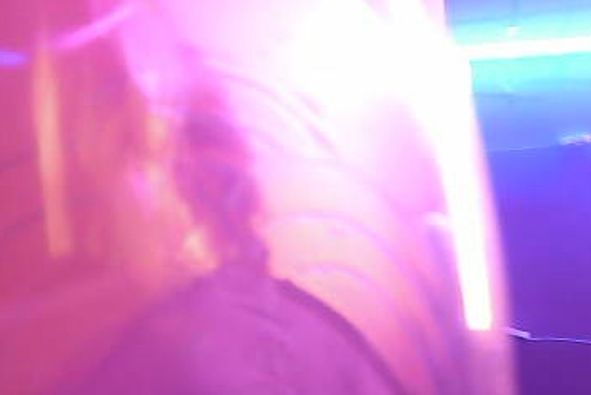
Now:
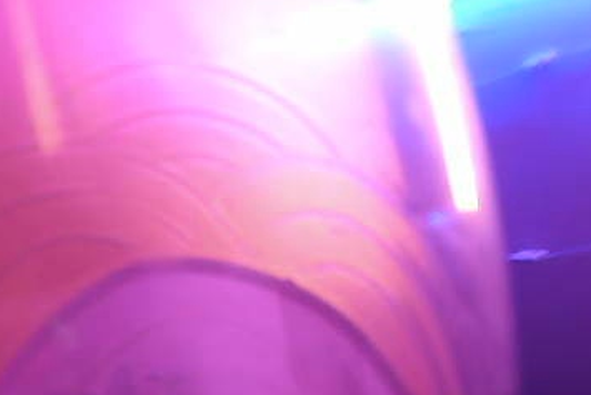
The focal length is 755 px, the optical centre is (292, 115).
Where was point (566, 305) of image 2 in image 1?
[555, 393]
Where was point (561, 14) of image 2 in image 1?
out of view
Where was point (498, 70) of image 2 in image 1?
[532, 142]
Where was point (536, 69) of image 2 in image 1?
[570, 148]
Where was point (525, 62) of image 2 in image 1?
[561, 139]
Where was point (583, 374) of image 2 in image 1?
out of view
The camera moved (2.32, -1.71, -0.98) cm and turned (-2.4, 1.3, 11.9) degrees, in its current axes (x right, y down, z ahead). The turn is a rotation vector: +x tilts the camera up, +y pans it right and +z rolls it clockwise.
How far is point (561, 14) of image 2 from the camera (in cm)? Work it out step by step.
In image 1: out of view, so can't triangulate
Depth ~ 164.4 cm
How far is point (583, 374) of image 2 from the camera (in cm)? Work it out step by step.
In image 1: out of view, so can't triangulate
Depth ~ 165.3 cm
